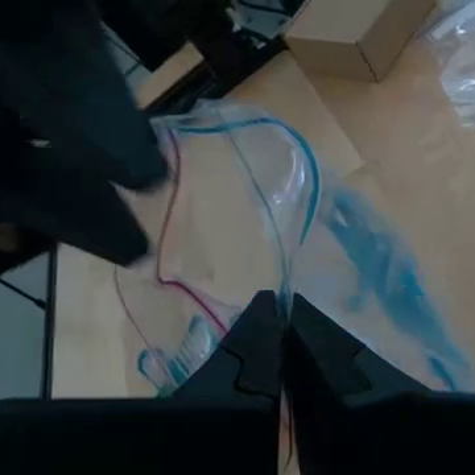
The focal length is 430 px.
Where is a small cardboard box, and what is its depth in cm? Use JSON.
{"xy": [346, 37], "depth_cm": 38.4}
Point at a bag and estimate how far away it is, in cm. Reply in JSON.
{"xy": [326, 251], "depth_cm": 31.9}
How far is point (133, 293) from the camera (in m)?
0.477
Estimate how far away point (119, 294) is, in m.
0.491
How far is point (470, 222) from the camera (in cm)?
29.9
